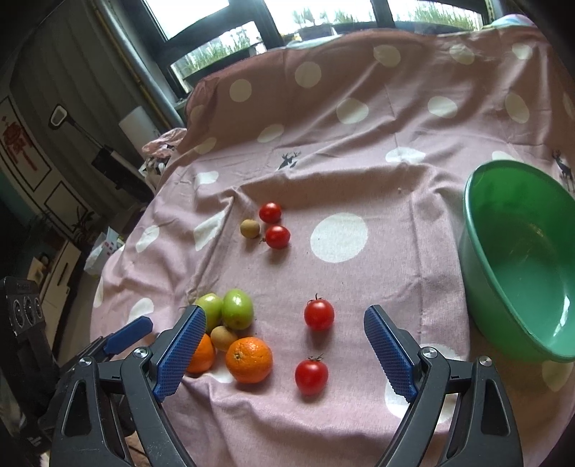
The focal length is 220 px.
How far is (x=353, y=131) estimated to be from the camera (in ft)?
1.177

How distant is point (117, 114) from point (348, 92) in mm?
1337

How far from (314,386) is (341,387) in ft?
0.085

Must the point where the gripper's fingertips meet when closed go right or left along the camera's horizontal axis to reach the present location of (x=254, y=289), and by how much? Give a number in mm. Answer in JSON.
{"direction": "left", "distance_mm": 38}

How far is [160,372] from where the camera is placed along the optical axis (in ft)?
0.204

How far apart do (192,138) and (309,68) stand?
374 mm

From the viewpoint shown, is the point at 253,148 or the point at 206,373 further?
the point at 253,148

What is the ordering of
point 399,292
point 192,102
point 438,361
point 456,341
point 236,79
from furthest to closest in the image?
1. point 192,102
2. point 236,79
3. point 399,292
4. point 456,341
5. point 438,361

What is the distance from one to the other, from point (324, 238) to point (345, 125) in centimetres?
26.3

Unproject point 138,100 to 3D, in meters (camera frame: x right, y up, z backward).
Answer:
(-0.796, 0.788, -0.793)

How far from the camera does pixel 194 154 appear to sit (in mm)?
533

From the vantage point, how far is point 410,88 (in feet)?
1.056

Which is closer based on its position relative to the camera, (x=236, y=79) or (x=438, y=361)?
(x=438, y=361)

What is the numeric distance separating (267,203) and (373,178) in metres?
0.152

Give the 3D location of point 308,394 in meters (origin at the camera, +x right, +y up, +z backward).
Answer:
(0.018, -0.120, -0.151)

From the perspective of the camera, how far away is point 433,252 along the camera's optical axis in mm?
170

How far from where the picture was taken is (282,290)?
0.776 feet

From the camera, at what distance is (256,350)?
17.2 cm

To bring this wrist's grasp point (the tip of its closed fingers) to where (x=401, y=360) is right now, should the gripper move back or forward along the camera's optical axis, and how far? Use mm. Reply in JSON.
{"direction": "back", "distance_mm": 59}

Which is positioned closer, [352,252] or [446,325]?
[446,325]

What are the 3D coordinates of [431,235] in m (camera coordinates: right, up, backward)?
(0.139, 0.011, -0.181)

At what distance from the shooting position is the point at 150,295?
300mm

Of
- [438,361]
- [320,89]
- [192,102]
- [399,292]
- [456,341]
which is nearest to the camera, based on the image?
[438,361]

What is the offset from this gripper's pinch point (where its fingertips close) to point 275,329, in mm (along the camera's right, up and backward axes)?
(-12, -46, -82)

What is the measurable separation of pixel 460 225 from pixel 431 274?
7.3 centimetres

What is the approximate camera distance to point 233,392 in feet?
0.523

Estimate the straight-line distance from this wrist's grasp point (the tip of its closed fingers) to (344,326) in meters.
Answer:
0.087
